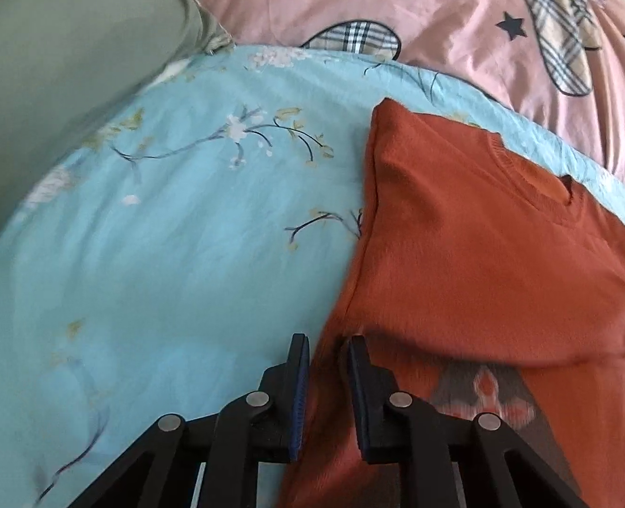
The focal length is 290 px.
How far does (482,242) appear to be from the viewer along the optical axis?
0.167 metres

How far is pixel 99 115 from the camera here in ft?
0.722

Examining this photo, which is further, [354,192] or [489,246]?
[354,192]

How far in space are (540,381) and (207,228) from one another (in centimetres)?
22.2

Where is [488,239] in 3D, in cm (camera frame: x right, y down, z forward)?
(11.7, -1.1, 17.0)

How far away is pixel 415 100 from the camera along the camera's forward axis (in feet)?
0.988

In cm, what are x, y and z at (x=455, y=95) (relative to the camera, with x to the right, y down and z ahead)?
(19.0, -21.8, 32.1)

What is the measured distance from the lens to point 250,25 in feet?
1.085

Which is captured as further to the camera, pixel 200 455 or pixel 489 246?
pixel 489 246

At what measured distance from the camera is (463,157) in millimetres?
223

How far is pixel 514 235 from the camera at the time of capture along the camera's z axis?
0.603 feet

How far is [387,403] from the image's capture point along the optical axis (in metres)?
0.071

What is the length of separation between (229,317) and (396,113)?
202 millimetres

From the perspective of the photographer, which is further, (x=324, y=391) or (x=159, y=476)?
(x=324, y=391)

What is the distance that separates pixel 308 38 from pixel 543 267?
409 millimetres

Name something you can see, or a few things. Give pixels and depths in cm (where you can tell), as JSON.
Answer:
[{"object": "orange sweater", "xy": [498, 258], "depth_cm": 16.3}, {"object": "light blue floral sheet", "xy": [181, 244], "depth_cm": 15.3}, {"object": "green pillow", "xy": [48, 92]}]

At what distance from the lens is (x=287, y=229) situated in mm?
170

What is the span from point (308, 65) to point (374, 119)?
154 millimetres
